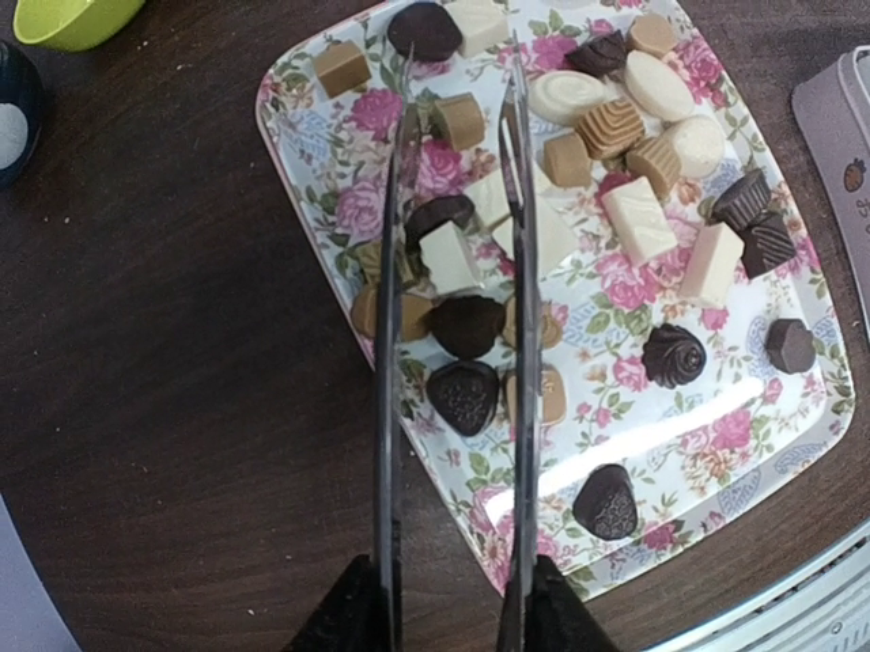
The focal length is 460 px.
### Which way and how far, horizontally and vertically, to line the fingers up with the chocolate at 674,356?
9.3 centimetres to the right and 0.8 centimetres up

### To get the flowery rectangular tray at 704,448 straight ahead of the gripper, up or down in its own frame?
down

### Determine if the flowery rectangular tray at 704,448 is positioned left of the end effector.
no

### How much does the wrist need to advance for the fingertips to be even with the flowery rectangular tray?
around 9.4 centimetres

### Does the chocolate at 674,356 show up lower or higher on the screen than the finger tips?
higher

